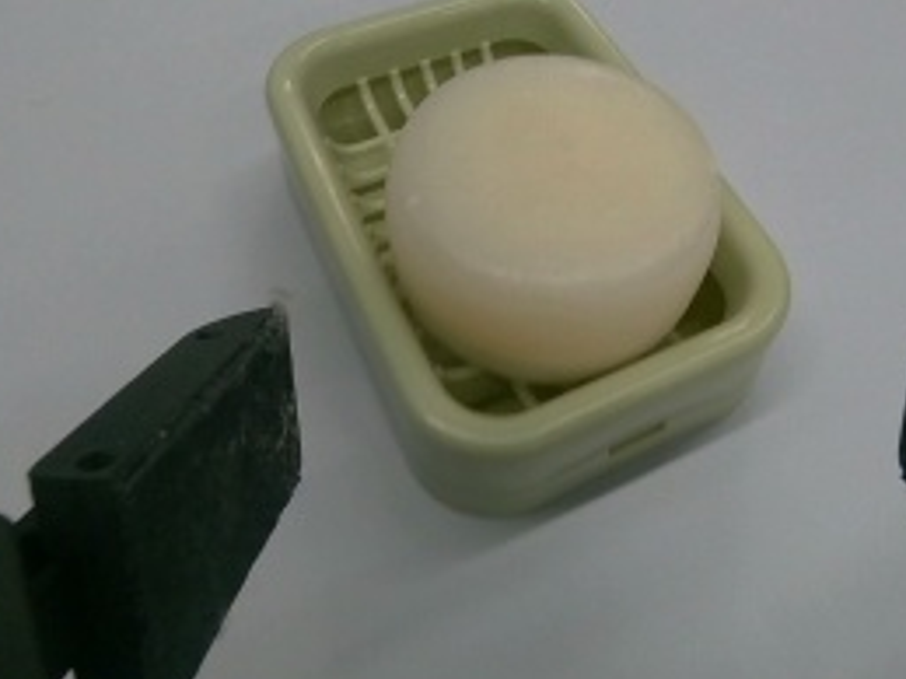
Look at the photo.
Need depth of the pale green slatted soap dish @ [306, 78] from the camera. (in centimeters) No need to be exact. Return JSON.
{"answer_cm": 18}
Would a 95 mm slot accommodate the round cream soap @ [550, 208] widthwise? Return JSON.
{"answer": true}
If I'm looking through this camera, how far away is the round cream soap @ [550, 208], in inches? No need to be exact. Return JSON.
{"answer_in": 6}
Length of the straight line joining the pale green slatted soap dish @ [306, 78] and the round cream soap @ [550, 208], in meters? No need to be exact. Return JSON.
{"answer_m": 0.08}
